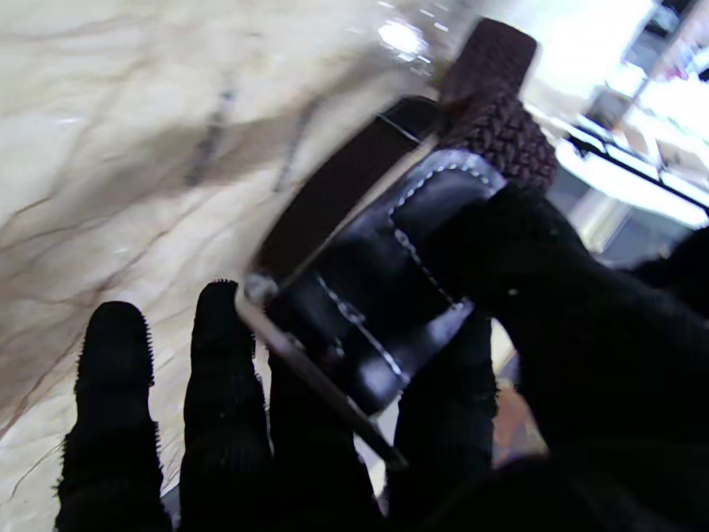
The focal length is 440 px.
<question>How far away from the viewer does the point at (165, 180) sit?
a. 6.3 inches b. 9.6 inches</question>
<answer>a.</answer>
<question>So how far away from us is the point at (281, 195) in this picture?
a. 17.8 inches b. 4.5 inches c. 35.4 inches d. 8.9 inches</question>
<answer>d.</answer>
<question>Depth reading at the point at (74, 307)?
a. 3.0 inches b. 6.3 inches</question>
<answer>b.</answer>
